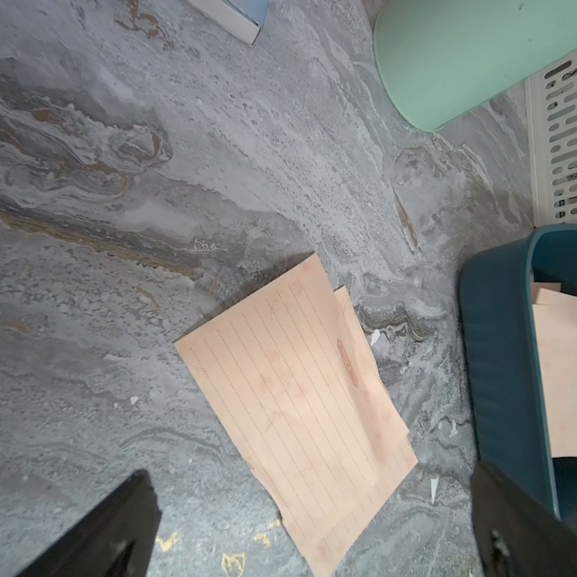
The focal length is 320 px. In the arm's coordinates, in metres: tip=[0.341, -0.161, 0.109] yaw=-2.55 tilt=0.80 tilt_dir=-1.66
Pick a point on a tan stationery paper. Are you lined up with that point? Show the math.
Tan stationery paper: pixel (281, 363)
Going straight down, the gripper lands at: (218, 414)
Error right in the picture ≈ 0.038 m
Error up in the picture ≈ 0.024 m
Picture right, in the arm's axes = (cos(yaw), sin(yaw)) = (cos(-2.55), sin(-2.55)) = (-0.830, -0.558)
Picture up, in the arm's axes = (-sin(yaw), cos(yaw)) = (0.558, -0.830)
Move = error right × picture right + error up × picture up = 0.038 × (-0.830, -0.558) + 0.024 × (0.558, -0.830) = (-0.018, -0.041) m
Target = tip + move = (0.341, -0.161) + (-0.018, -0.041) = (0.323, -0.202) m
Distance to move = √((-0.018)² + (-0.041)²) = 0.045 m
Lined up (within 0.02 m)? 0.045 ≥ 0.02, so no
